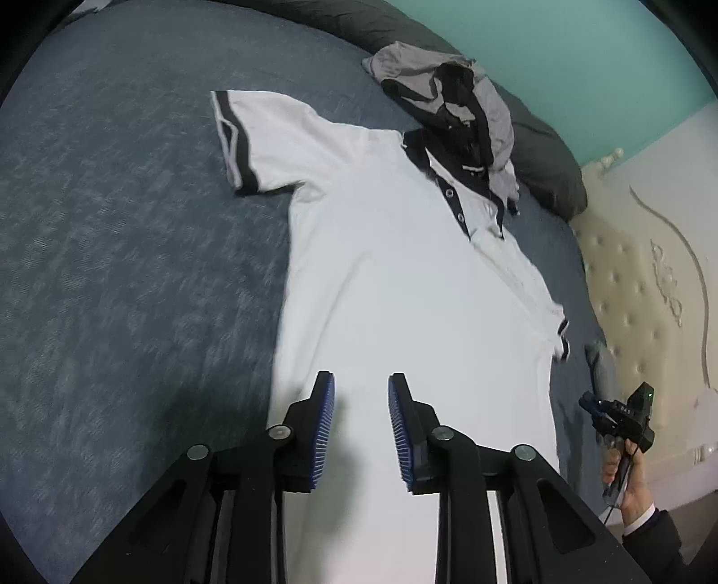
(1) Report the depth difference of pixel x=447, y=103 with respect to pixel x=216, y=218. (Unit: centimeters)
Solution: Approx. 34.1 centimetres.
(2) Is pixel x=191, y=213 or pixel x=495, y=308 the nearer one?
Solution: Pixel x=191, y=213.
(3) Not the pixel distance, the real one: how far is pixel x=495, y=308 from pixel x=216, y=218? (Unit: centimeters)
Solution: Approx. 34.3 centimetres.
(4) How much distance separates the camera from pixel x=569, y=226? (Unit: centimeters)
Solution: Approx. 100.5 centimetres.
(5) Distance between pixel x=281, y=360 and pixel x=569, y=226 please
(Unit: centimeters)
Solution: Approx. 142.2 centimetres.
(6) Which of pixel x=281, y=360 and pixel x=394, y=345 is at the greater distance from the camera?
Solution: Pixel x=394, y=345.
